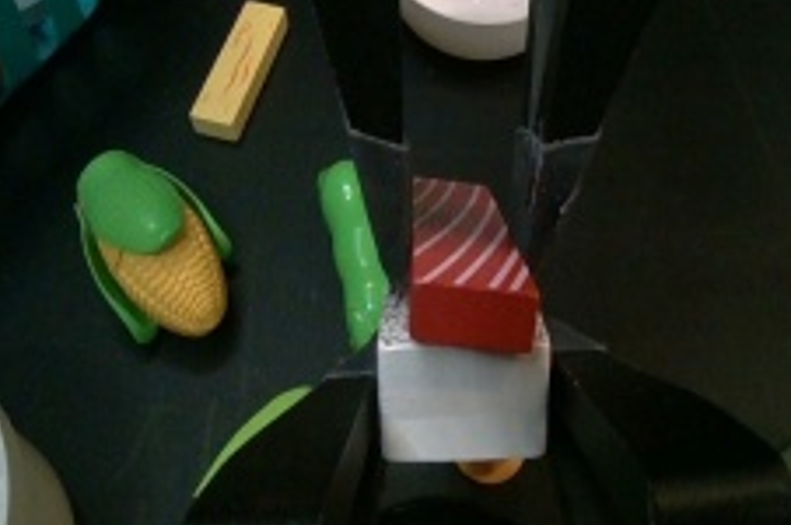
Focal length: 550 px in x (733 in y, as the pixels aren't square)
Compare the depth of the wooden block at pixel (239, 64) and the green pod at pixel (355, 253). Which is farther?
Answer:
I'd go with the wooden block.
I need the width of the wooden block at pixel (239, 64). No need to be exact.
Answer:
Looks like 28 mm.
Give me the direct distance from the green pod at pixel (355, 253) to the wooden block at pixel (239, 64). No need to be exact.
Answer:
The distance is about 129 mm.
